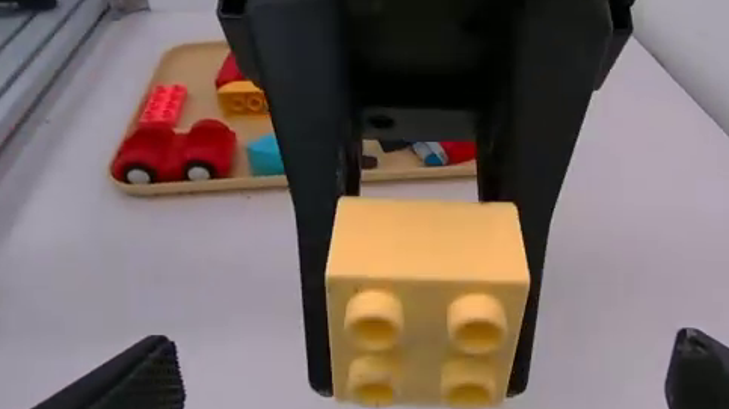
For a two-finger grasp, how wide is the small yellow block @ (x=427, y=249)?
approx. 0.031 meters
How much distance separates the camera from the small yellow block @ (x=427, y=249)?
approx. 0.097 meters
